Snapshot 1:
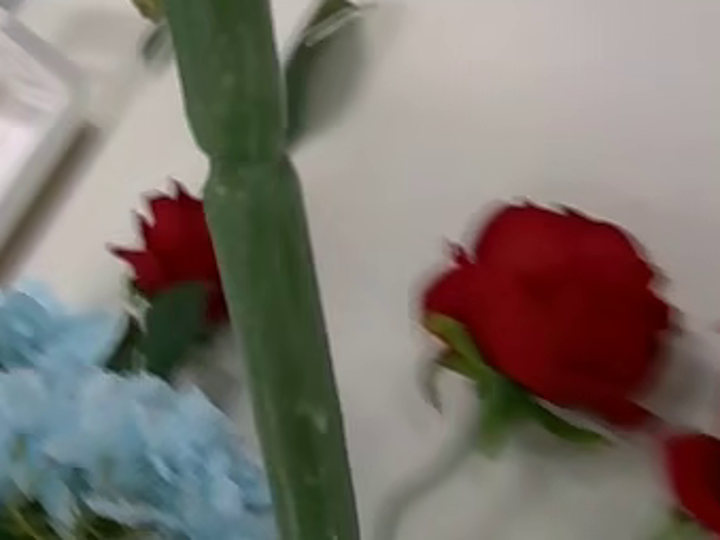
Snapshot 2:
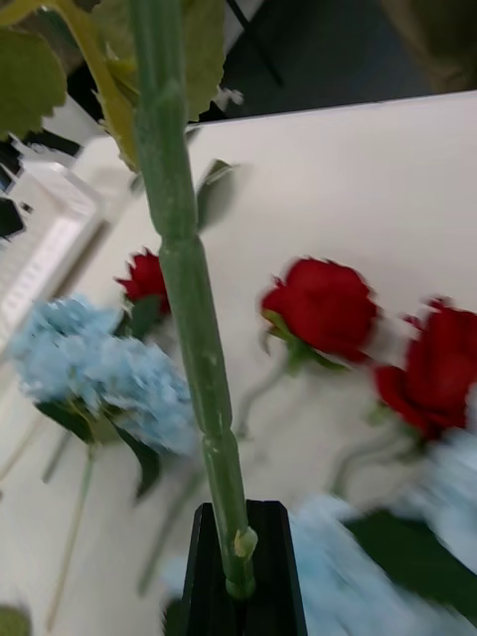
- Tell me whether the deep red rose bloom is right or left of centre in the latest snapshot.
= right
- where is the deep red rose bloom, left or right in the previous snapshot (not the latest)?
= right
